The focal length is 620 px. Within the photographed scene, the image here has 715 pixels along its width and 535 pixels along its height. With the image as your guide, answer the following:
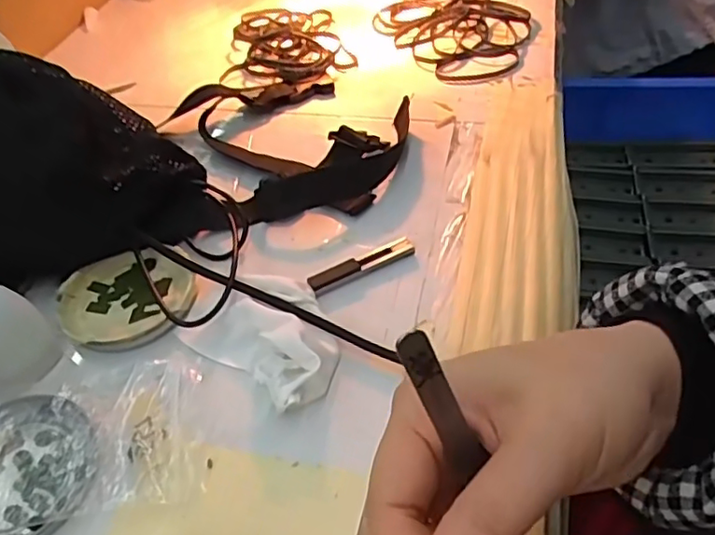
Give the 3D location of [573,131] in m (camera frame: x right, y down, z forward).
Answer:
(0.242, -0.152, 0.694)

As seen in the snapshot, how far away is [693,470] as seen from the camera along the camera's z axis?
9.26 inches

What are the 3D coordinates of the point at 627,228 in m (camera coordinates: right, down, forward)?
(0.265, -0.038, 0.607)

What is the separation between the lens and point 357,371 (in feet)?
1.08

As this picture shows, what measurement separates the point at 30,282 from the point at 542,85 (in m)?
0.40

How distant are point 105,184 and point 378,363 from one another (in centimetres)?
20.0

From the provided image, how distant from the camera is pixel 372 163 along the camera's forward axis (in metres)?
0.43

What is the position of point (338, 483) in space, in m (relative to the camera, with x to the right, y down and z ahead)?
(-0.009, 0.100, 0.287)

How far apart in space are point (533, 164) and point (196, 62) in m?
0.35

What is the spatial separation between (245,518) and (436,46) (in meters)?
0.44

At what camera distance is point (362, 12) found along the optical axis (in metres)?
0.64

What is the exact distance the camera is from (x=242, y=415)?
1.033 feet

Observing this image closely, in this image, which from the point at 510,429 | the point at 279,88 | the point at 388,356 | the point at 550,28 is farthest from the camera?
the point at 550,28

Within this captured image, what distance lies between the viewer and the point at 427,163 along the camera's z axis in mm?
442

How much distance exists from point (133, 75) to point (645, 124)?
53.9 cm

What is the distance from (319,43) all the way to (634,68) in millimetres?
666

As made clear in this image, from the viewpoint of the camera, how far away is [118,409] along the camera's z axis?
0.31 meters

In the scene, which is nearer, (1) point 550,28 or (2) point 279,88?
(2) point 279,88

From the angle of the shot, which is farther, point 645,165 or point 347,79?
point 645,165

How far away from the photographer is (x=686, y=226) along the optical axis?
0.60 meters

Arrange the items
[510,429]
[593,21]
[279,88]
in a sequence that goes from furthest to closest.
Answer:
1. [593,21]
2. [279,88]
3. [510,429]

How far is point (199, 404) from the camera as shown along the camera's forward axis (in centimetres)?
31.8

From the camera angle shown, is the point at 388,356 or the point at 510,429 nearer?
the point at 510,429
